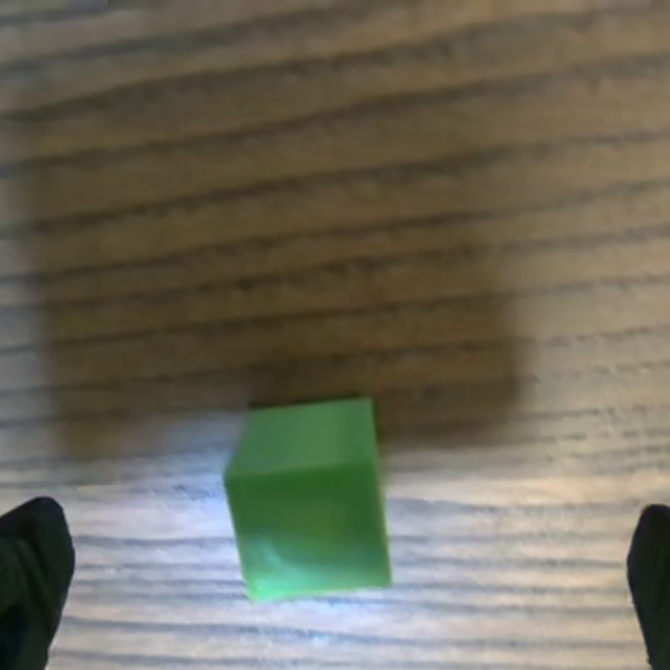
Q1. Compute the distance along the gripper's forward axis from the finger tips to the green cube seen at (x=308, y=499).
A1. 0.6 centimetres

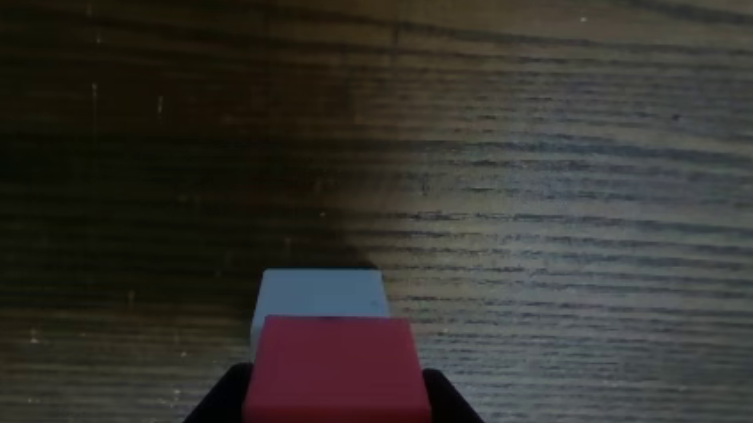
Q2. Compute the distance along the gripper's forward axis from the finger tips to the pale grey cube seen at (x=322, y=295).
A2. 2.3 centimetres

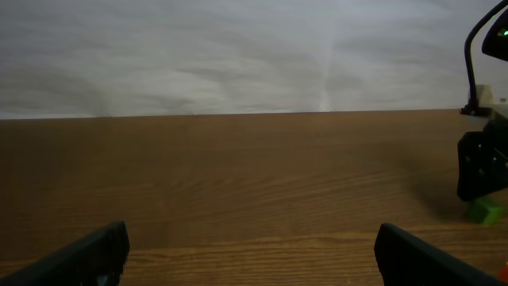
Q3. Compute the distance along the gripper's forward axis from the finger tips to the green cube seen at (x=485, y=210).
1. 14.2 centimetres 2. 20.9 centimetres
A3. 2

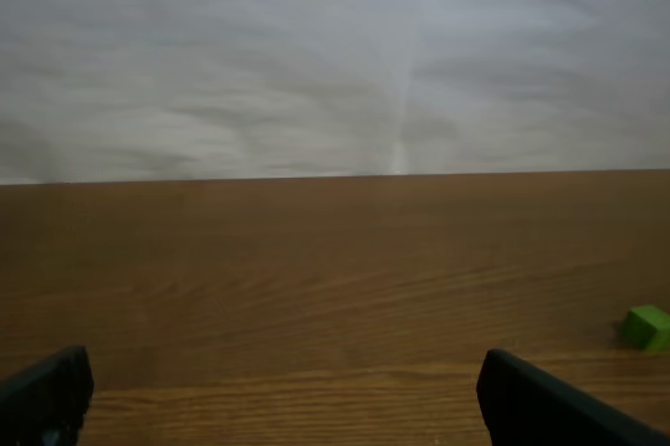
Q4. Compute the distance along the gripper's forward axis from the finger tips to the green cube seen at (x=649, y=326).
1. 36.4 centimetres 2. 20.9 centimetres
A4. 2

